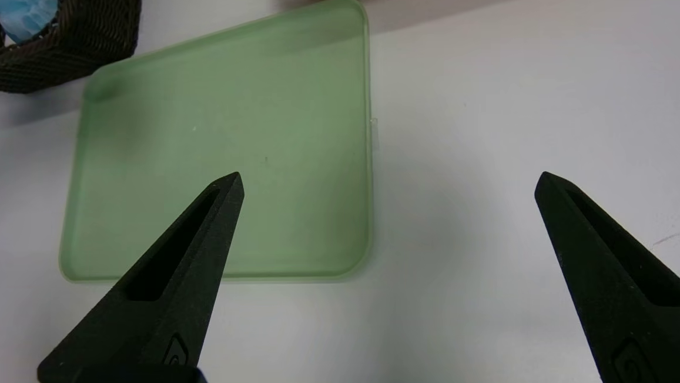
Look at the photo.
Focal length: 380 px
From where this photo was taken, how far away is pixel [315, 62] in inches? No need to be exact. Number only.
15
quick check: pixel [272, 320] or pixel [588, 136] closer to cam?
pixel [588, 136]
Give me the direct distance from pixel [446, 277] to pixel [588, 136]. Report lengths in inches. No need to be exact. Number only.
6
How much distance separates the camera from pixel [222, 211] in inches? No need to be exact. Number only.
4
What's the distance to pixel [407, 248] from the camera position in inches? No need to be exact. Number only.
12
